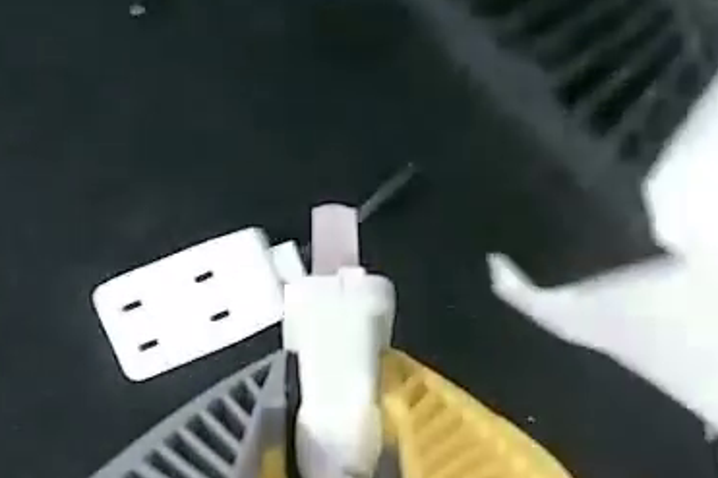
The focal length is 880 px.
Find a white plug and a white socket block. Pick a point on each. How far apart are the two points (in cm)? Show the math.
White plug: at (339, 339), depth ≈ 12.5 cm
White socket block: at (184, 302), depth ≈ 25.5 cm
Gap across the image ≈ 4.8 cm
Depth gap = 25.5 − 12.5 = 13.0 cm
Total distance = √(gap across the image² + depth gap²) = √(4.8² + 13.0²) = 13.9 cm
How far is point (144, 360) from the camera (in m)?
0.256
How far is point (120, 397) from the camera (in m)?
0.272
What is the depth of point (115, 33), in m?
0.276
